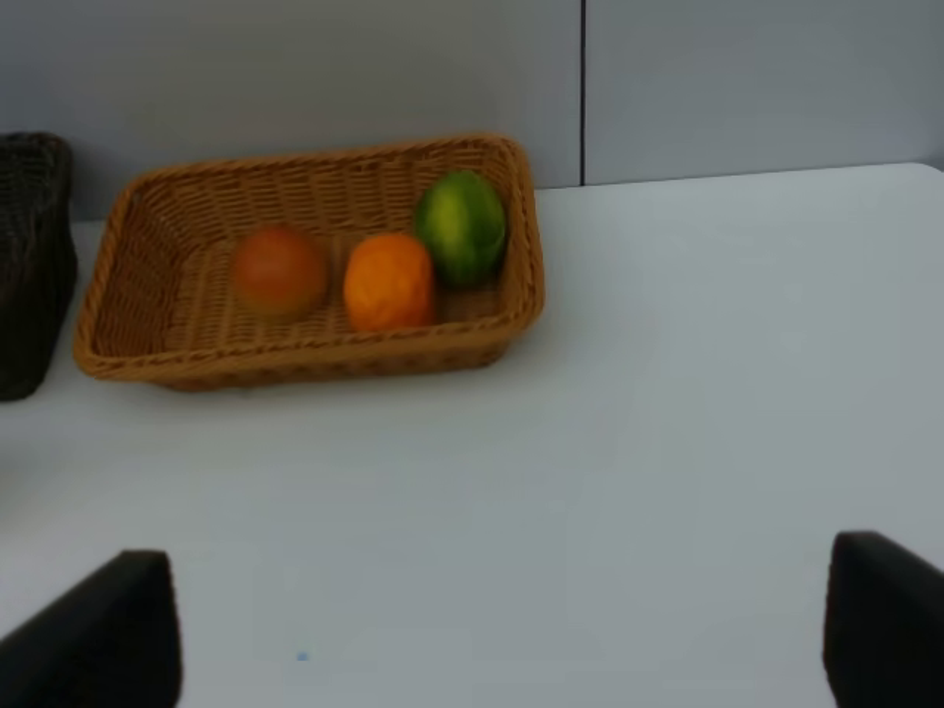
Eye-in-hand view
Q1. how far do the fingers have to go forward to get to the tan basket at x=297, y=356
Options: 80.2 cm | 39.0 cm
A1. 39.0 cm

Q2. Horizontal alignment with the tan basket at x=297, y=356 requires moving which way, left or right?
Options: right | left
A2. left

